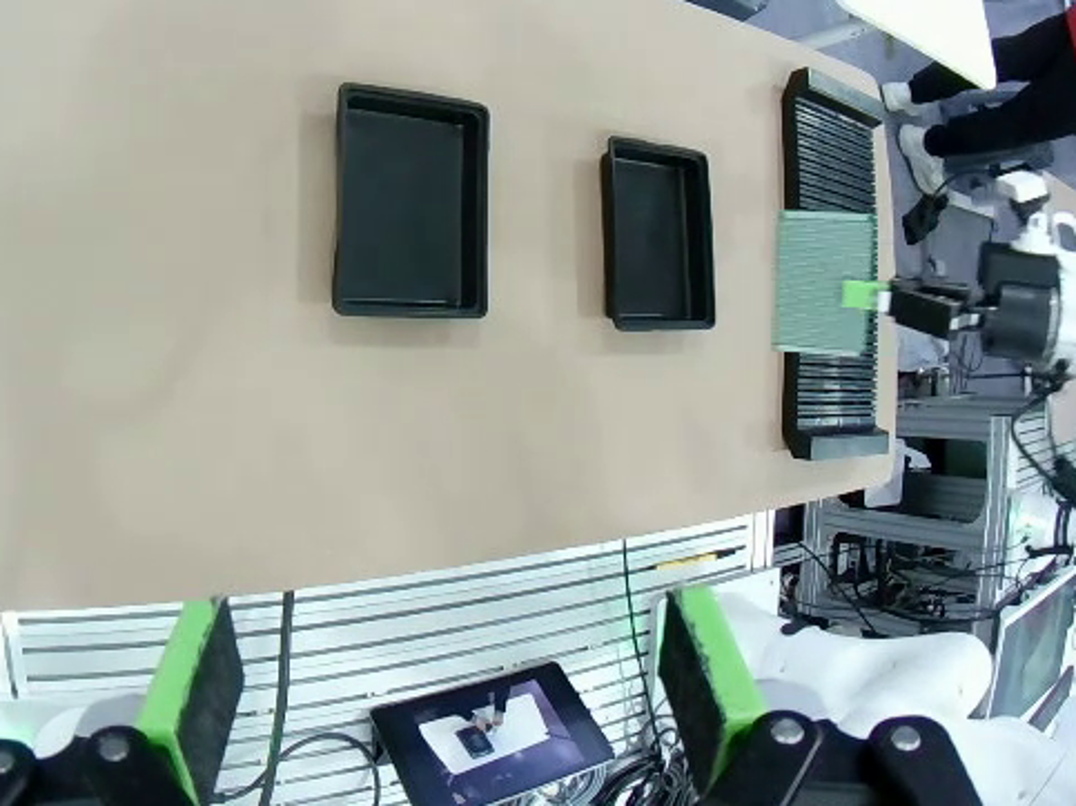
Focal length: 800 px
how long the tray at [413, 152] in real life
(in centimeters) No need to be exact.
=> 19
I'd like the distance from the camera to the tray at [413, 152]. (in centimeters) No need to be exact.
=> 68
